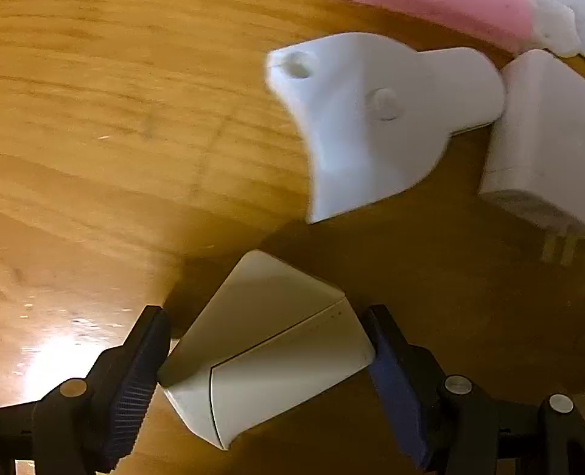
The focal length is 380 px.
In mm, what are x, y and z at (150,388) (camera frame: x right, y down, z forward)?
(-39, 44, 95)

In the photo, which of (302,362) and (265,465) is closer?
(302,362)

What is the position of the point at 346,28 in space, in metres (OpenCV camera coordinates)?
(0.021, -0.076, 0.120)

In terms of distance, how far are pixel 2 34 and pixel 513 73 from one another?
21.0cm

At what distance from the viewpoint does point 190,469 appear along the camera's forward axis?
121mm

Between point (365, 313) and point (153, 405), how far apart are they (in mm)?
82

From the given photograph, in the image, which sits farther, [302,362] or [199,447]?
[199,447]

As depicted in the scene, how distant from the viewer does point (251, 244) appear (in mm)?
120

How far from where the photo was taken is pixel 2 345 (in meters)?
0.113

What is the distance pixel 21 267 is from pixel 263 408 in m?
0.102

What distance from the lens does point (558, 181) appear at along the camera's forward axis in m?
0.097

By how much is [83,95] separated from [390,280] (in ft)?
0.419

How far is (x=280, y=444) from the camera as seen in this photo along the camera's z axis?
123mm

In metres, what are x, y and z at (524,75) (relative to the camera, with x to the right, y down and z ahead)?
(0.083, -0.055, 0.104)

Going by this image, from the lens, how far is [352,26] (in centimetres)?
12.0

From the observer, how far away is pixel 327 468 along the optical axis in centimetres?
12.5

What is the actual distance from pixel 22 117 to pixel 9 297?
0.232ft

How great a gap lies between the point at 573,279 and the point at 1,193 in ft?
0.790

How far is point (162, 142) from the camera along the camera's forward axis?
11.6 cm

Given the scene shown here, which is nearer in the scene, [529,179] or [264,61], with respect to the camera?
[529,179]

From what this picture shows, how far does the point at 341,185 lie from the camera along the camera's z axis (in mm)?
103
